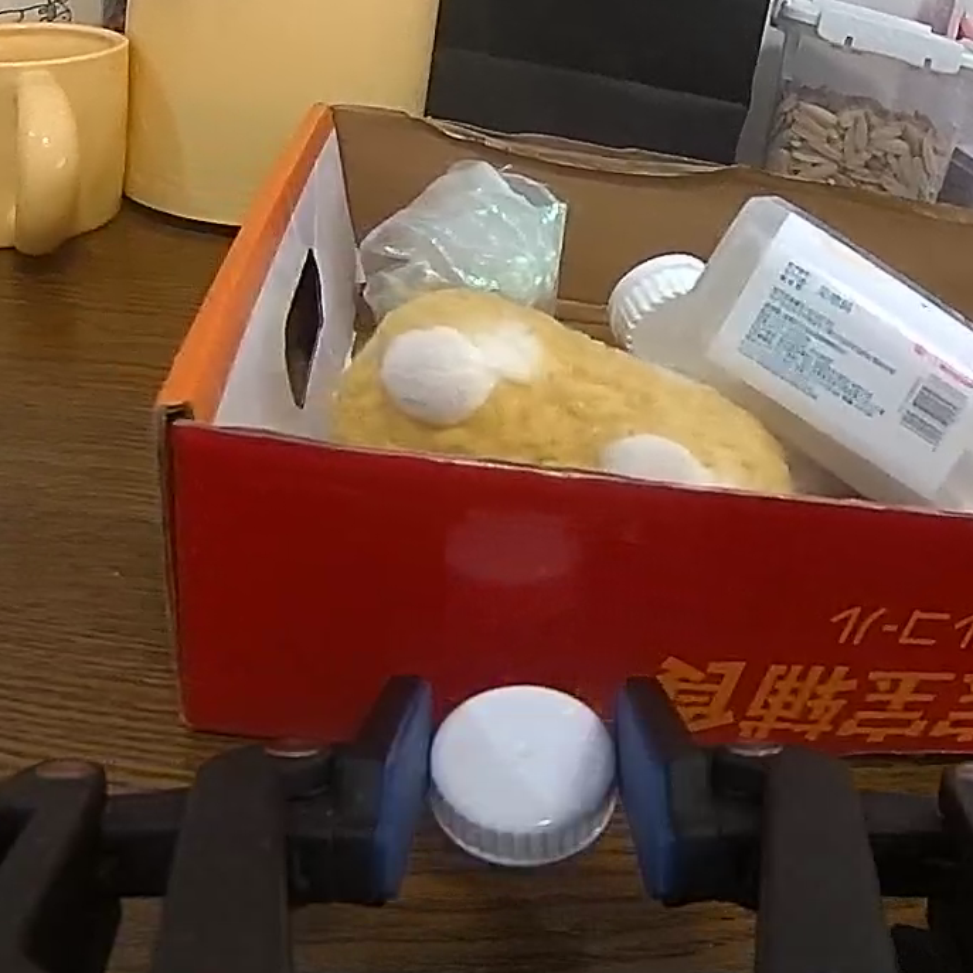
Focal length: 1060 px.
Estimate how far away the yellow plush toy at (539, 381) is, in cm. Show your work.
Actual size ≈ 7.9 cm
Opposite edges: (352, 359), (735, 406)
Size in the image = √((735 - 352)² + (406 - 359)²) = 386 px
Distance = focal length × actual size / size in the image = 1060 × 7.9 / 386 = 21.7 cm
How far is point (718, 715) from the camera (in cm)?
19.6
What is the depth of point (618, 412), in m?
0.201
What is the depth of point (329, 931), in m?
0.163
